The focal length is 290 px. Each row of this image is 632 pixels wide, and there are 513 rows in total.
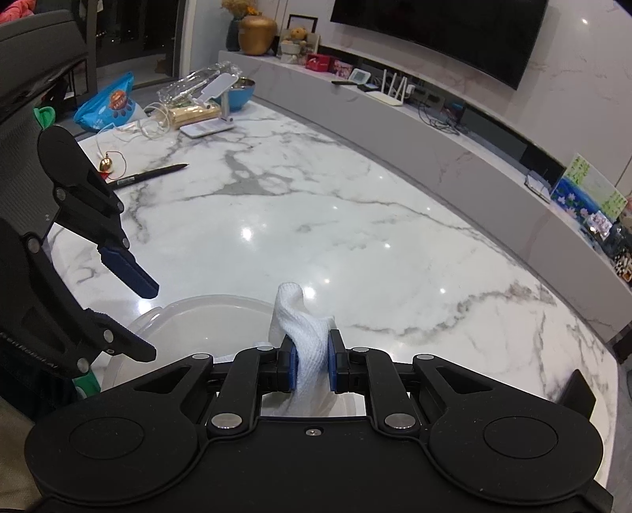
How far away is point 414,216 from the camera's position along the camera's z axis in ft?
1.529

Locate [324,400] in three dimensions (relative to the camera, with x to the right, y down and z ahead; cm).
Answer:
(0.5, 5.8, 11.9)

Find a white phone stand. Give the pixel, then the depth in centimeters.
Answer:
[219, 88], 48.4 centimeters

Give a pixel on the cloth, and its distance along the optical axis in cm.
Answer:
(292, 311), 13.5 cm

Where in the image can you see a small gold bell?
(106, 165)

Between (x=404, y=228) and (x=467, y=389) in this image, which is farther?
(x=404, y=228)

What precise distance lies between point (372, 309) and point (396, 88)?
5.158 feet

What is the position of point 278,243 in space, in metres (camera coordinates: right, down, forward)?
(-0.044, -0.028, 0.359)

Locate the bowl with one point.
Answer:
(205, 311)

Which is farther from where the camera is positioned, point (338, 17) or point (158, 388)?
point (338, 17)

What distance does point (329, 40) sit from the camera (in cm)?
155.2

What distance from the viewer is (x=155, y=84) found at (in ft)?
6.701

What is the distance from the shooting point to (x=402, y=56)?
1325mm

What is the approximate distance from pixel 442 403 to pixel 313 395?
0.064 m

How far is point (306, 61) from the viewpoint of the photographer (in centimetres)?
166.7

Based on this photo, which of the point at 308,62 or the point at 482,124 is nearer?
the point at 482,124

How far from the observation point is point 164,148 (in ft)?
1.540

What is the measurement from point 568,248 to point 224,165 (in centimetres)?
142.9

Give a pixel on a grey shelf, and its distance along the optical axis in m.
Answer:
(395, 130), 1.378 m

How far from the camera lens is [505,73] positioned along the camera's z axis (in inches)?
37.55

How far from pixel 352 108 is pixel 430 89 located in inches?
18.31

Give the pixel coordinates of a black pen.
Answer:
(150, 175)

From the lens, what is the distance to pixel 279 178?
458mm
